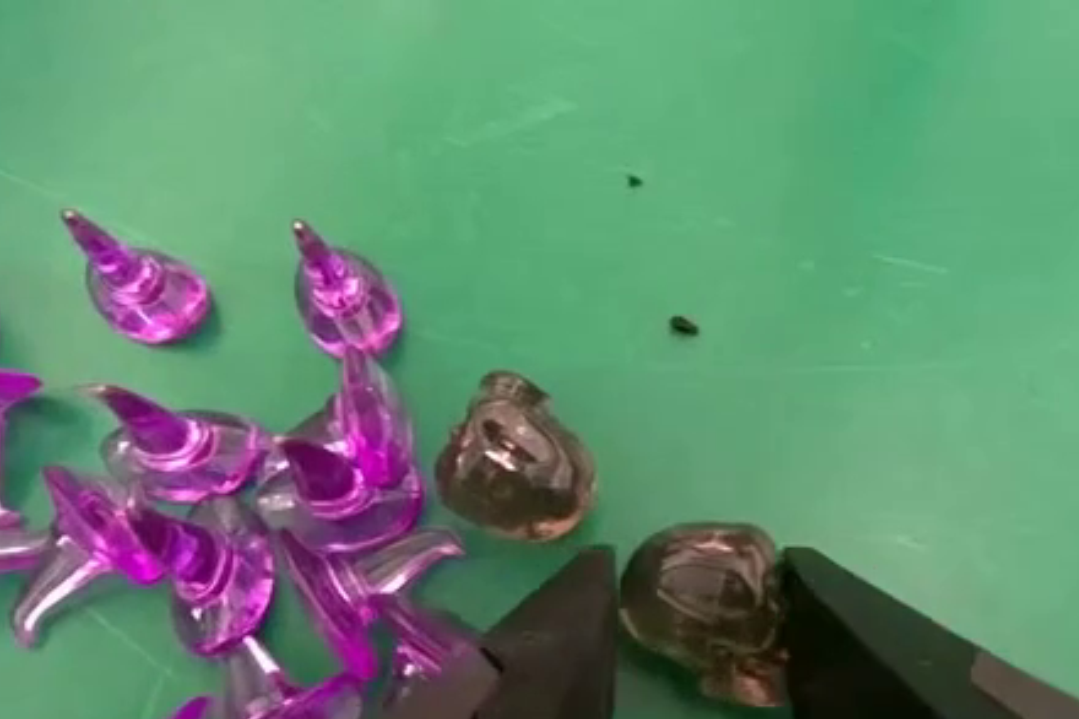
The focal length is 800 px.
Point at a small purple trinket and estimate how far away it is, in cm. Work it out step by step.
Pixel: (145, 285)
Opposite edges: (106, 319), (141, 249)
Size in pixels = √((141 - 106)² + (319 - 249)²) = 78 px
True size ≈ 1.3 cm
Distance = focal length × true size / size in pixels = 800 × 1.3 / 78 = 13.3 cm
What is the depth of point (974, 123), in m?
0.148
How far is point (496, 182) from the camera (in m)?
0.143
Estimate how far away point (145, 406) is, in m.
0.121
